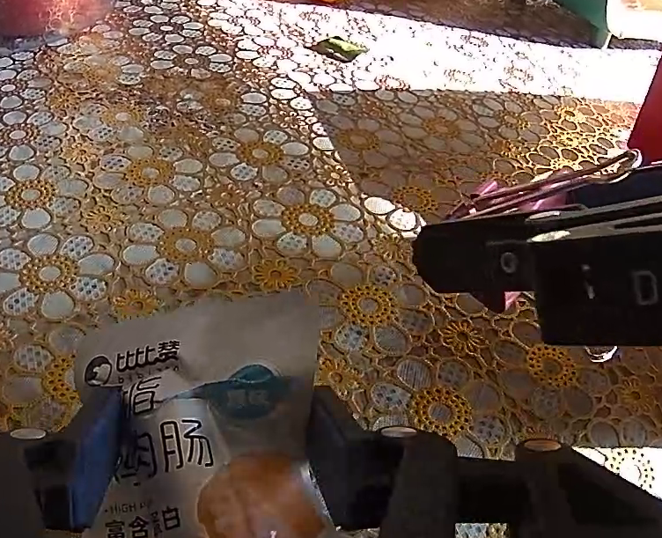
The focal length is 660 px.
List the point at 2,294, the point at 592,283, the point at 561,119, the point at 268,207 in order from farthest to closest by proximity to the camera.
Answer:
the point at 561,119 > the point at 268,207 > the point at 2,294 > the point at 592,283

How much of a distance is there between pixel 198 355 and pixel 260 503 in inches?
1.36

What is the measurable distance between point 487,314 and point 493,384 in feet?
0.100

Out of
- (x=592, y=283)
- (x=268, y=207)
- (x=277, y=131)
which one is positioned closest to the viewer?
(x=592, y=283)

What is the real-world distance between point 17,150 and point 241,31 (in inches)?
6.54

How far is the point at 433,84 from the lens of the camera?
1.159 feet

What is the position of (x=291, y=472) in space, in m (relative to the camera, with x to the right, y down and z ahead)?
(-0.007, 0.042, 0.131)

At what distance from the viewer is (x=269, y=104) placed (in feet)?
1.007

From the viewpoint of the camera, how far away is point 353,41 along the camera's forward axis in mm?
376

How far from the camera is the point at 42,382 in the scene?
175 millimetres

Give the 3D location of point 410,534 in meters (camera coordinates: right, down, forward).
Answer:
(0.011, 0.032, 0.075)

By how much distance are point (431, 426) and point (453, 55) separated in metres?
0.270

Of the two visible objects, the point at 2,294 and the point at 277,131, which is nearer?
the point at 2,294

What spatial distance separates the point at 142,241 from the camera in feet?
0.737

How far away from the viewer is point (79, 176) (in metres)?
0.245

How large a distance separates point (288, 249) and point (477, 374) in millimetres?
80

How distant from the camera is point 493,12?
467mm

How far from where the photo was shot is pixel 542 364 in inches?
8.46

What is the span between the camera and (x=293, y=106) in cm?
30.8

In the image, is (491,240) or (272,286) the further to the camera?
(272,286)

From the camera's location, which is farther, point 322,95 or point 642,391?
point 322,95

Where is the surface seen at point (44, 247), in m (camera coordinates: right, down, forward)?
(-0.099, -0.007, 0.213)

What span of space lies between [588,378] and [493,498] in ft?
0.451
